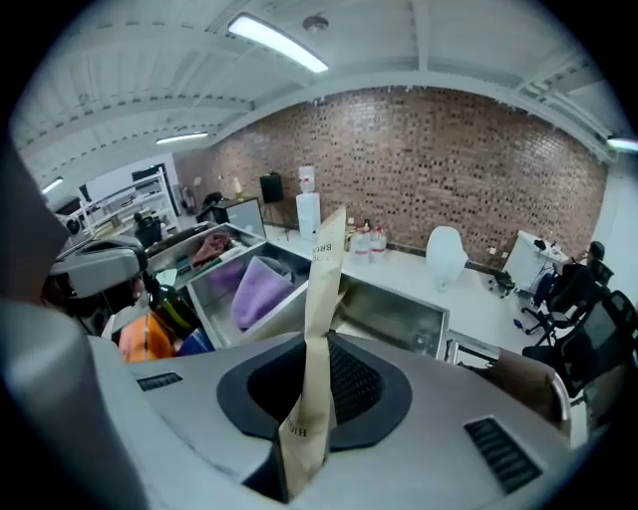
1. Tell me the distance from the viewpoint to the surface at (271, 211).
442 centimeters
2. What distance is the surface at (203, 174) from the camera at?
561 centimeters
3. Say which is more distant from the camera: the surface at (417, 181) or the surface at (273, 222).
The surface at (273, 222)
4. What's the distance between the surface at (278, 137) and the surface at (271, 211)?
208 centimeters
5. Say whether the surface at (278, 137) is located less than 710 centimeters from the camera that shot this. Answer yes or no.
Yes
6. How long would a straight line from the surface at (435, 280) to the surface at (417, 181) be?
172 centimeters
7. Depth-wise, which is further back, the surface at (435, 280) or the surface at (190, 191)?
The surface at (190, 191)
